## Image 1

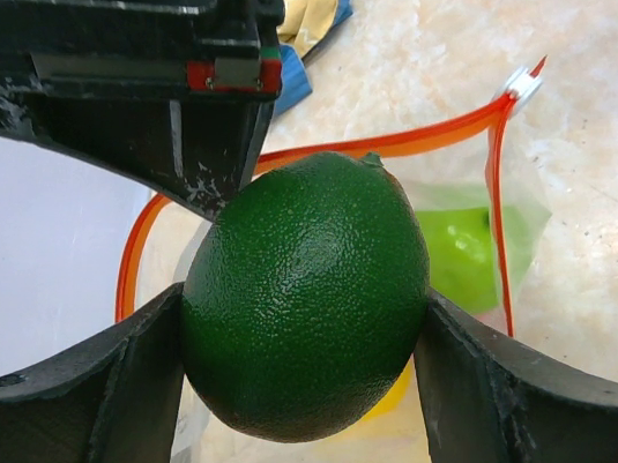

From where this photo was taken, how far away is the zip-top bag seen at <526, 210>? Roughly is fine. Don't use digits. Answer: thirty-six centimetres
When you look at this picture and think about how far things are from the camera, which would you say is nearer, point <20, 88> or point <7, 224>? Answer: point <20, 88>
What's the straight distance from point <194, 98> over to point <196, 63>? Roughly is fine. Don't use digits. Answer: one centimetre
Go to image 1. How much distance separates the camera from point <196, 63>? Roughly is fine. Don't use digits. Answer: nine centimetres
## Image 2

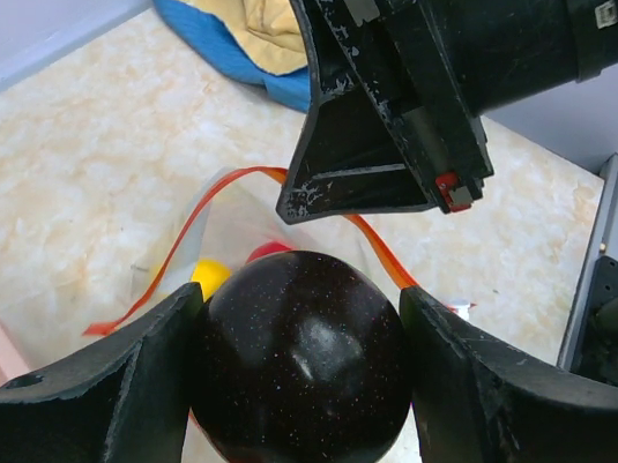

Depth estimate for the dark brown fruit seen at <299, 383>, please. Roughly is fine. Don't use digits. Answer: ten centimetres
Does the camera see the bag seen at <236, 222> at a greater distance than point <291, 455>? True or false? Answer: true
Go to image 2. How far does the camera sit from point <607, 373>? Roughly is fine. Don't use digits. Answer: forty-seven centimetres
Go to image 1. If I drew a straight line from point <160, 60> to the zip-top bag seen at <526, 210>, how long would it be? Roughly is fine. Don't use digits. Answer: thirty-four centimetres
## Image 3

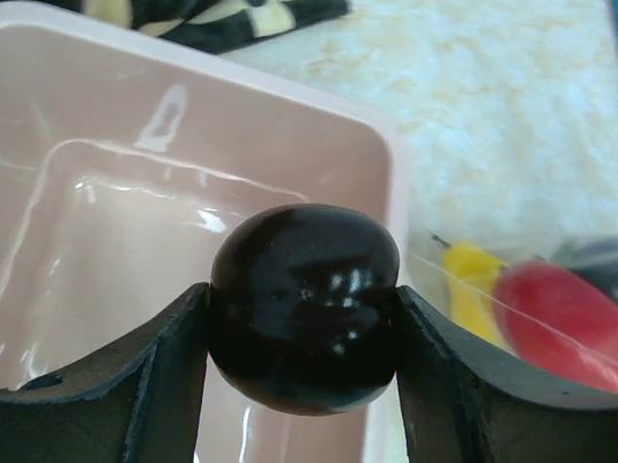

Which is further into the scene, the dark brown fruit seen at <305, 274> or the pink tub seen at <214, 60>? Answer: the pink tub
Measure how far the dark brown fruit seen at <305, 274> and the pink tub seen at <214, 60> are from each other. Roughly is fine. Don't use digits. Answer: sixteen centimetres
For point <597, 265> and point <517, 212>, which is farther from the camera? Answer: point <517, 212>
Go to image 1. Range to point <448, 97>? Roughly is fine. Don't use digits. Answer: forty-three centimetres
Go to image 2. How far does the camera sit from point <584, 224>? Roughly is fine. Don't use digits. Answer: fifty-nine centimetres
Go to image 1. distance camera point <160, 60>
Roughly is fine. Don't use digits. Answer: nine centimetres
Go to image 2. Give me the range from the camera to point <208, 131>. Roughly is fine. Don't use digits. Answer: fifty-six centimetres
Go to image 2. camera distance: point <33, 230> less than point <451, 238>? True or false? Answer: true
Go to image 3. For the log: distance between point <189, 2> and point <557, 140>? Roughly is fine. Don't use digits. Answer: thirty-eight centimetres
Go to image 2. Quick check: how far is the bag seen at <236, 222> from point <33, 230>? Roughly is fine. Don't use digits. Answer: twenty centimetres
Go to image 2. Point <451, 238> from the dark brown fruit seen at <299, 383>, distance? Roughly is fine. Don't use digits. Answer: forty-seven centimetres
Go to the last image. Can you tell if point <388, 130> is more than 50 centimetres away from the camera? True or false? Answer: false
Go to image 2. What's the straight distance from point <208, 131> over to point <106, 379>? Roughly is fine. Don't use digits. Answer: fifty-one centimetres
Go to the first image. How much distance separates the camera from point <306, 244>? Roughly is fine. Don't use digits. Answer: eleven centimetres
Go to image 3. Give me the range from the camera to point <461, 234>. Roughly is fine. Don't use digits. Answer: forty-one centimetres
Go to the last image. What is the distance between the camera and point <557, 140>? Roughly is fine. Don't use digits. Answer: forty-seven centimetres
